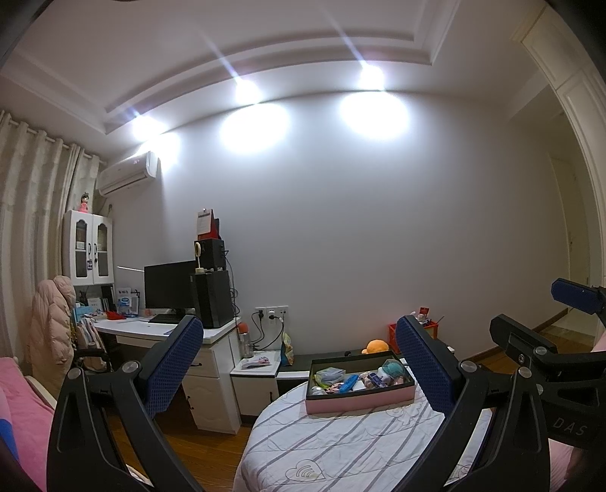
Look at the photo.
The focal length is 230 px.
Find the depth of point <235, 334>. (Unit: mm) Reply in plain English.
The distance from the camera to point <235, 334> is 1496 millimeters.

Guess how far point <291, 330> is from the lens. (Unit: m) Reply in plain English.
Looking through the camera, point <291, 330> is about 1.625 meters away.

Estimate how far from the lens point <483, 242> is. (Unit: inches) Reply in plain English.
The camera is separated from point <483, 242> by 59.4 inches.

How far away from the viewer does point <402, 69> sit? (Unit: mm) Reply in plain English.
In this image, the depth of point <402, 69> is roughly 1359 millimeters.

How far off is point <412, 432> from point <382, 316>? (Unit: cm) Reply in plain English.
The estimated distance from point <412, 432> to point <382, 316> is 130.5 centimeters.

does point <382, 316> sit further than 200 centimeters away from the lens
No

